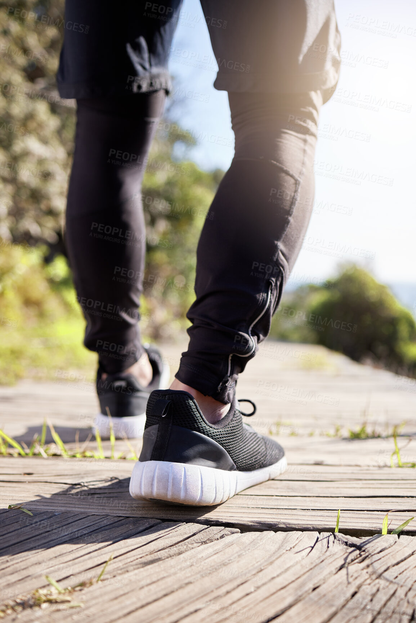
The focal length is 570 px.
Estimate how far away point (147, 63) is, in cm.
77.6
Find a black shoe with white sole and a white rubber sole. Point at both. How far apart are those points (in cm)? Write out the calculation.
Black shoe with white sole: pixel (199, 454), depth ≈ 58.6 cm
White rubber sole: pixel (195, 481), depth ≈ 56.9 cm
Offset across the image ≈ 2.3 cm
Depth offset = 58.6 − 56.9 = 1.7 cm
Distance = √(offset across the image² + depth offset²) = √(2.3² + 1.7²) = 2.9 cm
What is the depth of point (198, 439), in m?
0.587
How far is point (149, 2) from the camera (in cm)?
73.5
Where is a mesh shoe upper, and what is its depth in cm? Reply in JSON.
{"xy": [220, 432], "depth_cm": 61.5}
